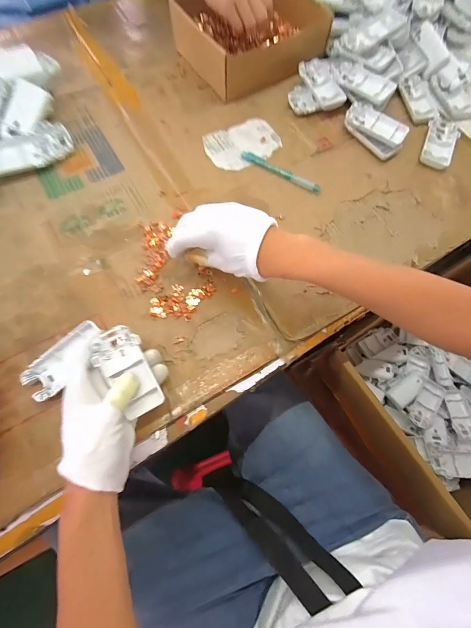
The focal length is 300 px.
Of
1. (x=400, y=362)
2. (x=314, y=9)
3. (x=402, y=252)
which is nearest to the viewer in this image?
(x=402, y=252)

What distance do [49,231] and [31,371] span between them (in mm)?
185

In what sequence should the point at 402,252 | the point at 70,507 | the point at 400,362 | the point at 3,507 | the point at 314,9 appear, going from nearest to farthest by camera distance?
the point at 70,507 → the point at 3,507 → the point at 402,252 → the point at 314,9 → the point at 400,362

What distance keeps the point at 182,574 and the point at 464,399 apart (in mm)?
606

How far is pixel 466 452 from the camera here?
568 millimetres

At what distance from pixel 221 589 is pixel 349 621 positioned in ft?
0.483

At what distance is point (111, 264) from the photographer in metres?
0.392

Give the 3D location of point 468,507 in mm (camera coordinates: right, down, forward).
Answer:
(431, 357, 558)

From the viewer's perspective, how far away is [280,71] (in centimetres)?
48.4

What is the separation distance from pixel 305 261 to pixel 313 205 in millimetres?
180

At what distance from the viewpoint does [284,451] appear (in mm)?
457

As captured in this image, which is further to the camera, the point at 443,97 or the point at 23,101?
the point at 443,97

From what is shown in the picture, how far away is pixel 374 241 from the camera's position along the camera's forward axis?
428 mm

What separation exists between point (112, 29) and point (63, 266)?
19.37 inches

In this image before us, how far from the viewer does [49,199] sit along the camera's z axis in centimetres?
41.8

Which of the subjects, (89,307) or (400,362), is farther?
(400,362)

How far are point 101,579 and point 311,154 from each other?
1.871 feet

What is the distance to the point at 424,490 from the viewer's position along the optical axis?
44.6cm

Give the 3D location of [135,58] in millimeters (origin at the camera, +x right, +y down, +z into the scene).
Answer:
(-175, -446, 529)

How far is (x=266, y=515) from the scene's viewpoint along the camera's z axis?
41.2 cm

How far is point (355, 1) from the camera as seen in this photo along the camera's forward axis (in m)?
0.505

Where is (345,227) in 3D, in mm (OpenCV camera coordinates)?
(158, -124, 432)
